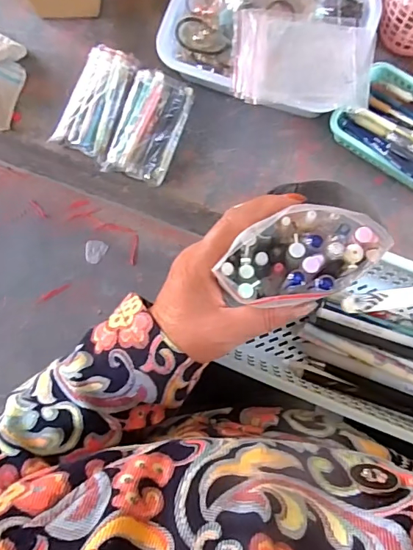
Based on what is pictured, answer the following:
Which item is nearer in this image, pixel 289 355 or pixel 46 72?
pixel 289 355

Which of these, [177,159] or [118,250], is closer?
[177,159]

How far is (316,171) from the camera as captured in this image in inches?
27.07

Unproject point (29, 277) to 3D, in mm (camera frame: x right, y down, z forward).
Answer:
(-343, 5, 864)

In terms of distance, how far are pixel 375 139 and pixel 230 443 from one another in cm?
54.6

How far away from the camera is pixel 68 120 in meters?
0.700

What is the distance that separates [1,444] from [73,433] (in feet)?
0.158

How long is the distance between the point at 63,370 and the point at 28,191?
27.35 inches

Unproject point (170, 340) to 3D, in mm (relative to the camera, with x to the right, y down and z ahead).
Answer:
(-23, 42, 286)

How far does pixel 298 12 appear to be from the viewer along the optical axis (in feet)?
2.201

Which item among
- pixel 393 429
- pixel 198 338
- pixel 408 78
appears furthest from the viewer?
pixel 408 78

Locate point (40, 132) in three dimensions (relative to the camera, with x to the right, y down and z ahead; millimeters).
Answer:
(-268, -229, 731)

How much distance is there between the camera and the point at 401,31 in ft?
2.216

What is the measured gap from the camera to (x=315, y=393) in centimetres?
35.4

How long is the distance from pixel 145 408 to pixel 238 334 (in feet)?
0.290

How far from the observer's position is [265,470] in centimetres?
22.2

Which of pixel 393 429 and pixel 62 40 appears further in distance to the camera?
pixel 62 40

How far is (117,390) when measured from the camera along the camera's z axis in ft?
0.961

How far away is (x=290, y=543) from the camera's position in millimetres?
190

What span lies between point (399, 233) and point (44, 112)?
0.578 metres

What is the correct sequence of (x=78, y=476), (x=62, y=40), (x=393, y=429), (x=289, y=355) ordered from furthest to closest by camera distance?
(x=62, y=40) → (x=289, y=355) → (x=393, y=429) → (x=78, y=476)

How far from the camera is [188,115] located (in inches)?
28.28

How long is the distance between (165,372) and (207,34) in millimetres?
567
